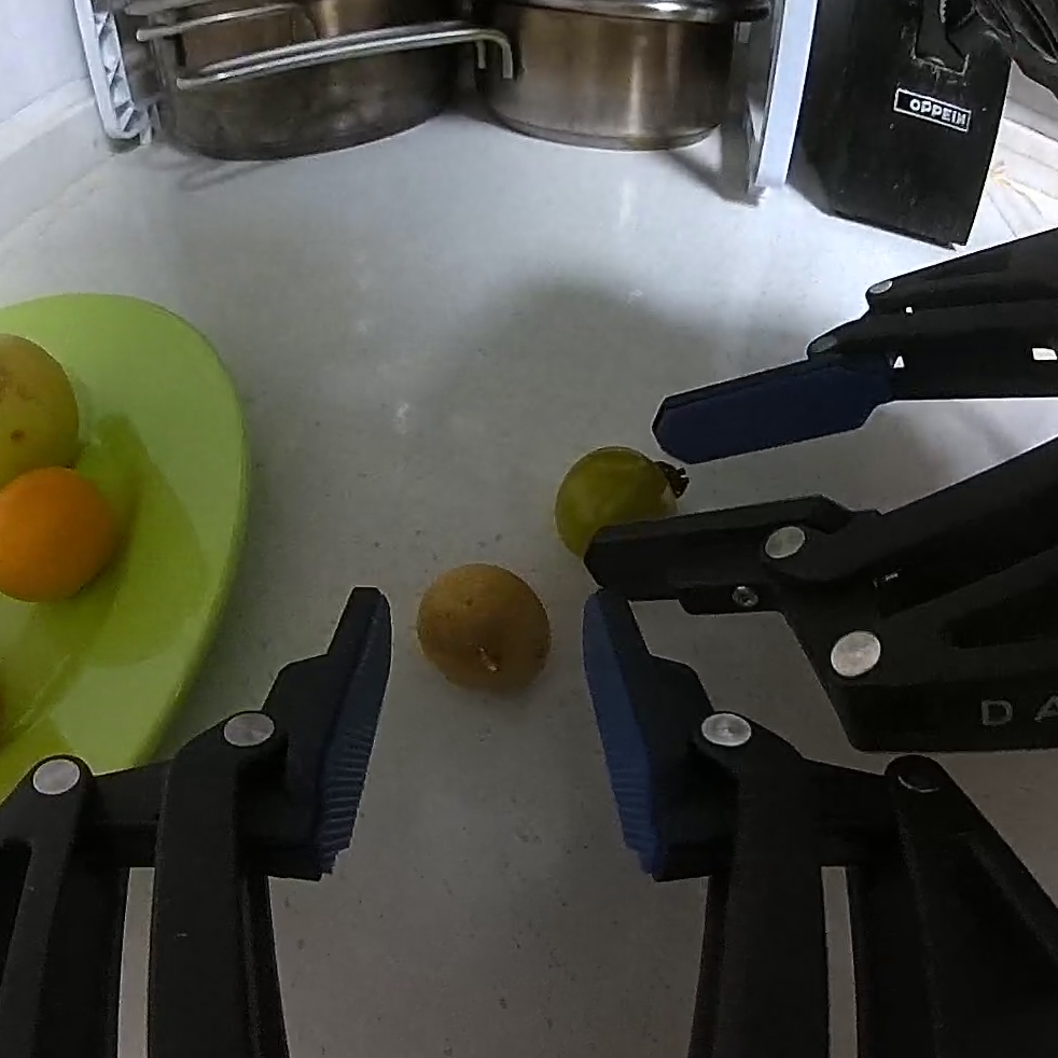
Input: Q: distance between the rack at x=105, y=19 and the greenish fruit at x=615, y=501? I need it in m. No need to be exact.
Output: About 0.40 m apart.
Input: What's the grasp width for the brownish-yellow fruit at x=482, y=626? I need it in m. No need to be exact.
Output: Something like 0.03 m.
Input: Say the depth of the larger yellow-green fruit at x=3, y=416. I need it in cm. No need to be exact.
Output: 14 cm, roughly.
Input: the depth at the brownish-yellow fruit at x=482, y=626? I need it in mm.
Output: Approximately 123 mm.
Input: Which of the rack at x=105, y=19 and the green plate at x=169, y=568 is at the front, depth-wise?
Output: Going with the green plate.
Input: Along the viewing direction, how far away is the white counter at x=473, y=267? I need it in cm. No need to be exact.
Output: Roughly 25 cm from the viewpoint.
